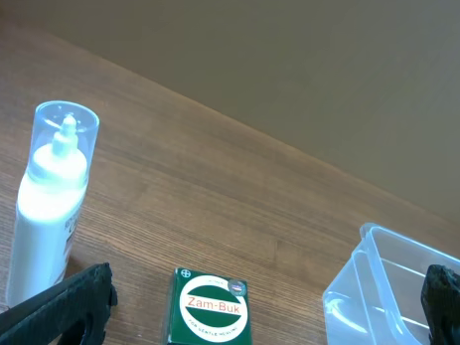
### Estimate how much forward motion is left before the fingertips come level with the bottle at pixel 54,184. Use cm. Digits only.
6.8

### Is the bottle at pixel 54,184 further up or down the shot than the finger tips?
up

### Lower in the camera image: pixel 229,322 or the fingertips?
pixel 229,322

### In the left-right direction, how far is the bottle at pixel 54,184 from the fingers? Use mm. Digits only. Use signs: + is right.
-107

